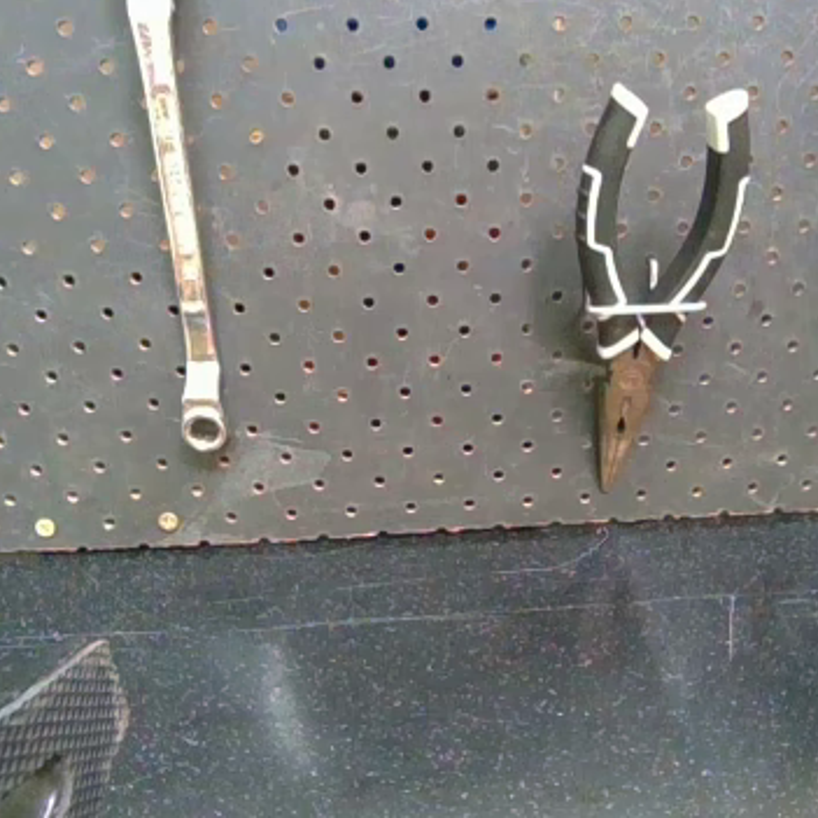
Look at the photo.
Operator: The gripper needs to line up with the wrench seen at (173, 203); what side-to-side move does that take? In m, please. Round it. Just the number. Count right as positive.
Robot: -0.12
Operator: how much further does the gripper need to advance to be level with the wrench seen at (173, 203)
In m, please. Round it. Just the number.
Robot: 0.21
